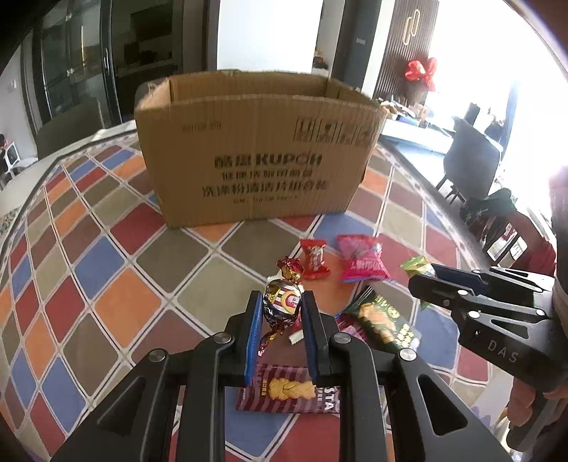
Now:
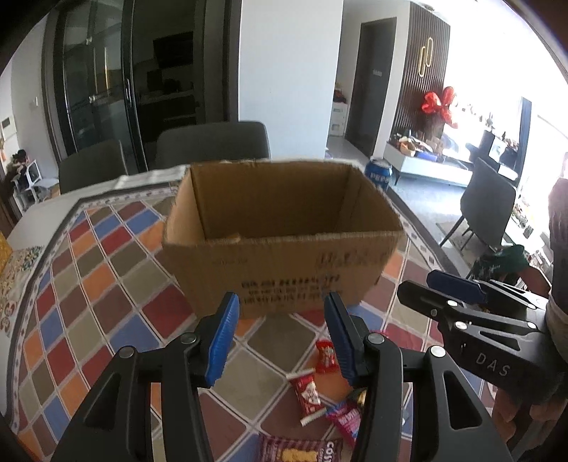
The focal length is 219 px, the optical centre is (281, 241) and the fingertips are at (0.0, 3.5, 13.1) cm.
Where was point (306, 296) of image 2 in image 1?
[286, 185]
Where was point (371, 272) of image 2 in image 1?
[355, 159]
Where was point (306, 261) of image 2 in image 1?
[284, 127]
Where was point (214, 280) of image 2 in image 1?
[185, 155]
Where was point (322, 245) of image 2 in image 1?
[300, 108]
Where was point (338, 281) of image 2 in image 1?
[320, 166]
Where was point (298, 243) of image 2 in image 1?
[275, 102]
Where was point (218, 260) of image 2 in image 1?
[190, 124]
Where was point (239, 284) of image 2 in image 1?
[212, 162]
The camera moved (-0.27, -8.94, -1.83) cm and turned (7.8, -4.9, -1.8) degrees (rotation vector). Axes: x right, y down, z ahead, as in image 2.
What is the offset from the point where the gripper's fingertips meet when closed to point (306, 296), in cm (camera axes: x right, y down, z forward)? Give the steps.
Same point in image 1: (286, 185)
Lens distortion: small
With the camera's turn undone = (286, 185) rotated by (-7.8, 4.9, 1.8) degrees = (306, 216)
Shift in y = 216 - 296 = -80 px
Pixels from centre = 216 - 241 = -25 px
Depth = (focal length × move down - pixels from centre × move ahead) / shift = (219 × (-8.94) - (-25) × (-1.83)) / (-80) = (-1957.86 - 45.75) / (-80) = -2003.61 / (-80) = 25.0 cm
Right of the camera = (x - centre x) × depth / focal length = (306 - 281) × 25.0 / 219 = 2.9 cm
Down from the camera = (y - centre y) × depth / focal length = (296 - 241) × 25.0 / 219 = 6.3 cm
From the fingertips = (right, down, depth) - fingertips = (2.9, 6.3, 25.0) - (0.0, 3.5, 13.1) = (2.9, 2.8, 11.9) cm
Between the fingers? no
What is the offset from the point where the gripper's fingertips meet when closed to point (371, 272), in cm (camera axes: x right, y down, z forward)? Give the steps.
Same point in image 1: (355, 159)
Lens distortion: too large to triangulate
Estimated depth ≈ 22.8 cm
Right of the camera ≈ 10.1 cm
Down from the camera ≈ 3.5 cm
From the fingertips = (right, down, depth) - fingertips = (10.1, 3.5, 22.8) - (0.0, 3.5, 13.1) = (10.1, 0.0, 9.7) cm
Between the fingers? no
